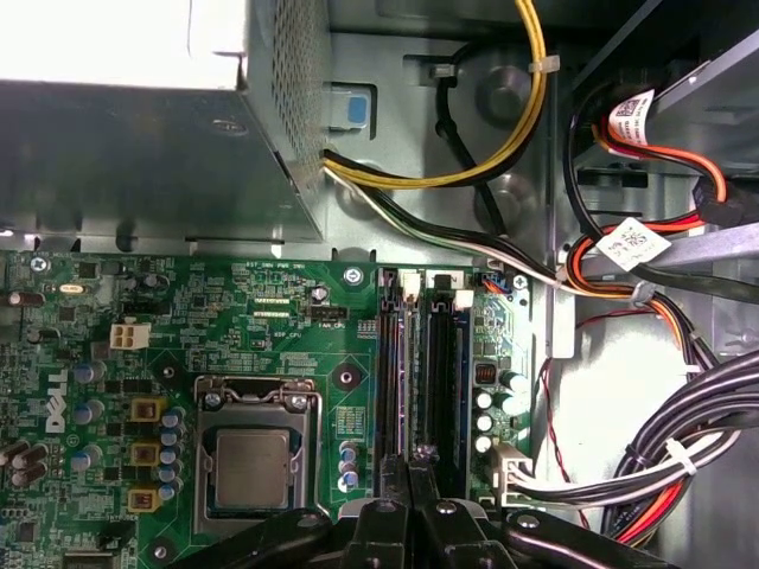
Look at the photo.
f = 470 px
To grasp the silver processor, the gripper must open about 1.2 inches.
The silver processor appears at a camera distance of 7.6 inches.
